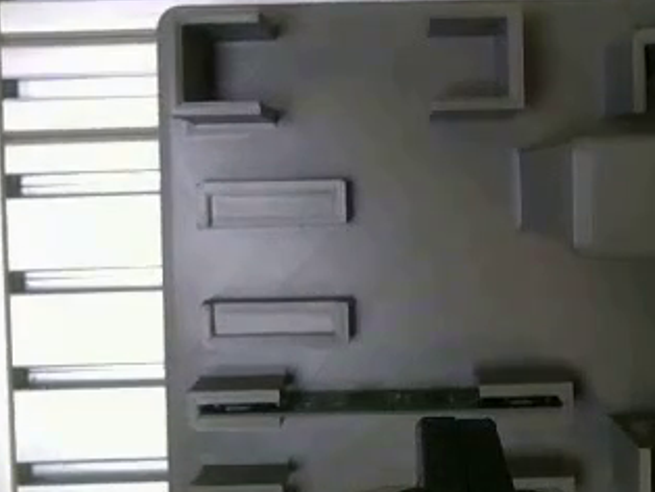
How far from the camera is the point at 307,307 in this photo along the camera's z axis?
0.32 meters

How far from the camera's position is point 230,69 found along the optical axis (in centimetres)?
32.8

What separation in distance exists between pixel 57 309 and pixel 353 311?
12.2 centimetres

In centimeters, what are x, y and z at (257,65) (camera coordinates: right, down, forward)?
(-2.7, -7.2, 32.7)

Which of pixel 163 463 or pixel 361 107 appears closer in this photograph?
pixel 361 107

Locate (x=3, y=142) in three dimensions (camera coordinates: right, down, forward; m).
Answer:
(-0.133, -0.043, 0.347)

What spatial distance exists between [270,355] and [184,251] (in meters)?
0.05

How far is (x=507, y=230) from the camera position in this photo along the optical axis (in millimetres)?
323

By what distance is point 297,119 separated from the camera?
327 mm

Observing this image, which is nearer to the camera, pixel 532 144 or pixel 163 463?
pixel 532 144

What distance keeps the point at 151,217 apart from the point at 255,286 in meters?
0.05

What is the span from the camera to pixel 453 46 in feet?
1.05

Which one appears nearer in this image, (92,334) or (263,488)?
(263,488)

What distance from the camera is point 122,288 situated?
0.35 metres

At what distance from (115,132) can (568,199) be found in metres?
0.21

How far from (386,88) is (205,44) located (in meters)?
0.07

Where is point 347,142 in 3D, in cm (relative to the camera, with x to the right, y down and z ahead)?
(0.8, -4.1, 32.5)

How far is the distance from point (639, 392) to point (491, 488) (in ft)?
0.76

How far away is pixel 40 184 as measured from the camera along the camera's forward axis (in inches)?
13.72

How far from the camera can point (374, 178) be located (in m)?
0.33

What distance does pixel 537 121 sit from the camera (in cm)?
31.9
